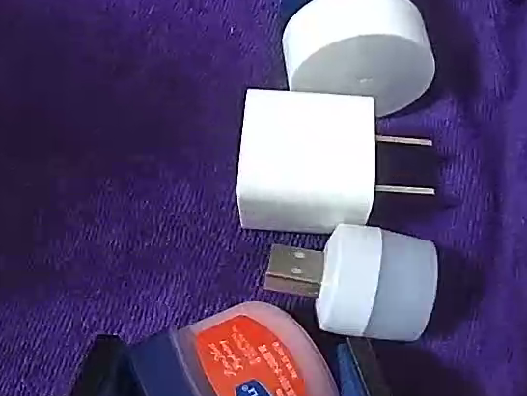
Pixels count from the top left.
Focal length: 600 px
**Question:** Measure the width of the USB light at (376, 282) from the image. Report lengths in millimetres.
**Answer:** 22 mm

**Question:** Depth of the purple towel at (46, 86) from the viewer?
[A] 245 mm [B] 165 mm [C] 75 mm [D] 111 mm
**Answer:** B

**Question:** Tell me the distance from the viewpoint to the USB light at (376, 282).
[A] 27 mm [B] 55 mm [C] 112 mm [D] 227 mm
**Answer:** C

